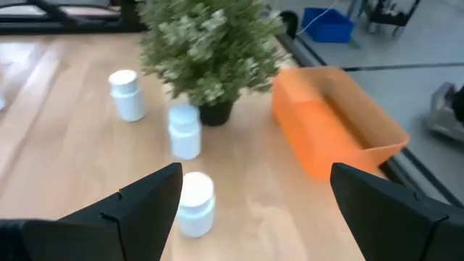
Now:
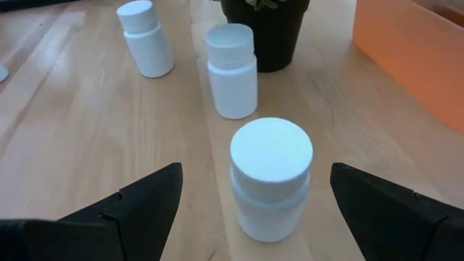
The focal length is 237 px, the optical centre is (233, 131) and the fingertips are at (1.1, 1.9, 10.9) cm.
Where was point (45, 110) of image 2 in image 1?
[44, 140]
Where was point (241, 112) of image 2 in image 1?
[189, 156]
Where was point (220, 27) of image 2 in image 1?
[180, 107]
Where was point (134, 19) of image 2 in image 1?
[121, 85]
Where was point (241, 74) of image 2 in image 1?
[189, 136]
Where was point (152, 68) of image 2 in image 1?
[130, 116]
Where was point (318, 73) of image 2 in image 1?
[245, 131]
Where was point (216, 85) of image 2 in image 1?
[174, 140]
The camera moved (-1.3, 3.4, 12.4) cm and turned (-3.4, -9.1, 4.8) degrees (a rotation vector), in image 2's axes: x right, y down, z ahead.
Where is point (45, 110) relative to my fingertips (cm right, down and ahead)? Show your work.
In image 1: (44, 140)
Lens distortion: small
Corrected for the turn = (44, 140) rotated by (3.4, 9.1, -4.8) degrees = (100, 138)
Disparity in x = 100 − 45 = 55 px
Pixels from centre = 100 − 233 = -133 px
Depth = (focal length × move right − pixels from centre × move ahead) / disparity = (237 × (-1.3) − (-133) × 12.4) / 55 = (-308.1 − (-1649.2)) / 55 = 1341.1 / 55 = 24.4 cm
Right of the camera ≈ -19.6 cm
Down from the camera ≈ -2.2 cm
From the fingertips = (right, down, depth) − fingertips = (-19.6, -2.2, 24.4) − (1.1, 1.9, 10.9) = (-20.7, -4.1, 13.5) cm
Between the fingers? no
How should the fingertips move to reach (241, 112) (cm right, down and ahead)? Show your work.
In image 1: (189, 156)
Lens distortion: small
Corrected for the turn = (189, 156) rotated by (3.4, 9.1, -4.8) degrees = (229, 144)
Disparity in y = 144 − 112 = 32 px
Pixels from centre = 144 − 131 = 13 px
Depth = (focal length × move down − pixels from centre × move ahead) / disparity = (237 × 3.4 − 13 × 12.4) / 32 = (805.8 − 161.2) / 32 = 644.6 / 32 = 20.1 cm
Right of the camera = (x − centre x) × depth / focal length = (241 − 233) × 20.1 / 237 = 0.7 cm
Down from the camera = (y − centre y) × depth / focal length = (112 − 131) × 20.1 / 237 = -1.6 cm
From the fingertips = (right, down, depth) − fingertips = (0.7, -1.6, 20.1) − (1.1, 1.9, 10.9) = (-0.4, -3.5, 9.2) cm
Between the fingers? no
